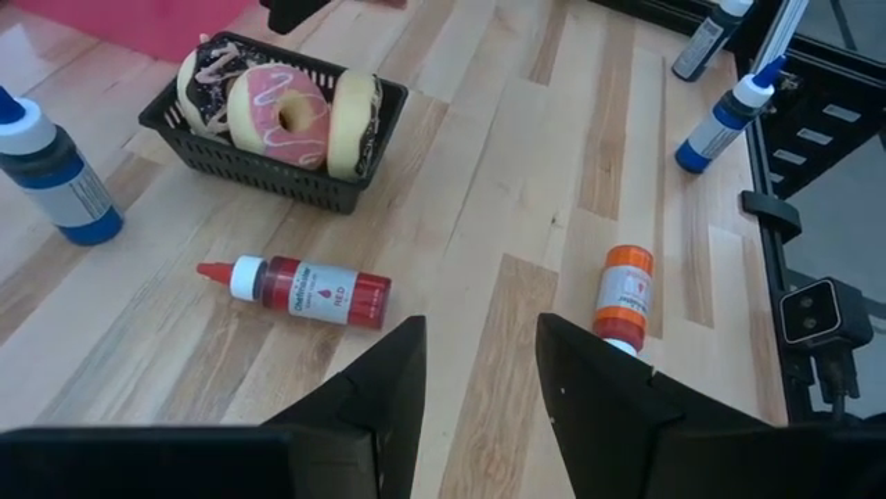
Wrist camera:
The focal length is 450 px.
Q1. Cropping away the half of the image without the donut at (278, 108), which half would be kept, left or right?
A1. left

Q2. Mirror this picture across its horizontal midline: is the donut now right or left of centre?
A2. left

Q3. Would telling the robot to swing its gripper leftward in the camera frame send it toward it or away from it, with respect to the small bottle at (337, 295)?
A3. toward it

